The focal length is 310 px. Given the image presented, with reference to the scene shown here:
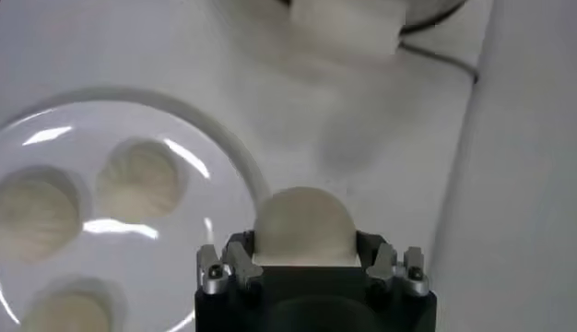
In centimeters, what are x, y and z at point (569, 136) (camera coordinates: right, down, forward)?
(28.6, -3.1, 30.7)

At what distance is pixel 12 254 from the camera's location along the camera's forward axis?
0.30 m

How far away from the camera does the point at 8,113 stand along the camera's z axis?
1.049ft

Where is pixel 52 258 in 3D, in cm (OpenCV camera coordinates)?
(-24.4, 9.5, 31.3)

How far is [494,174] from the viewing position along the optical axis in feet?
1.25

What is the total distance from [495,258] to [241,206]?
0.29 meters

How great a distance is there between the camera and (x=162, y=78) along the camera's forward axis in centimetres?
35.8

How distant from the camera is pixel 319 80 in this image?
1.316 ft

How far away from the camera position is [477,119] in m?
0.44

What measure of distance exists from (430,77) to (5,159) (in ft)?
1.70

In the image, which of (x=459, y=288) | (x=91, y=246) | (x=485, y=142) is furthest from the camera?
(x=485, y=142)

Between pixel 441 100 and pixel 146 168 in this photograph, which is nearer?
pixel 146 168

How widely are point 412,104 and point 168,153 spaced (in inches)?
12.98

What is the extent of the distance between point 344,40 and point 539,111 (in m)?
0.29

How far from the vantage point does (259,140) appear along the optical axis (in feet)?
1.24

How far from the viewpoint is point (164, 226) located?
34.0 centimetres

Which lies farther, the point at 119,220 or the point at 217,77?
the point at 217,77
